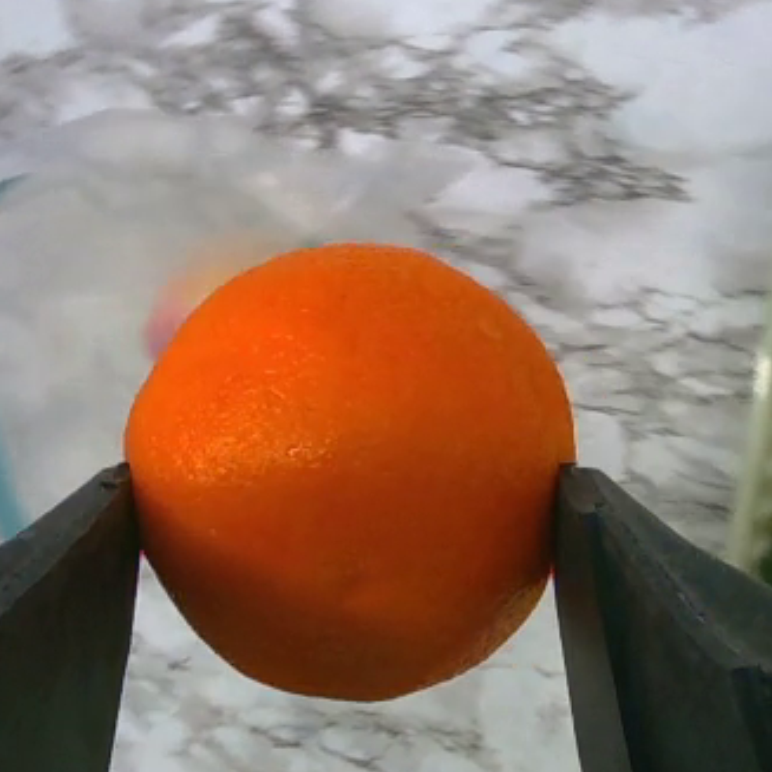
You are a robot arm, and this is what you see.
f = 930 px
Teleop here, how wide is the orange toy fruit located at (350, 468) so I can set the jaws? Round it.

About 6 centimetres across.

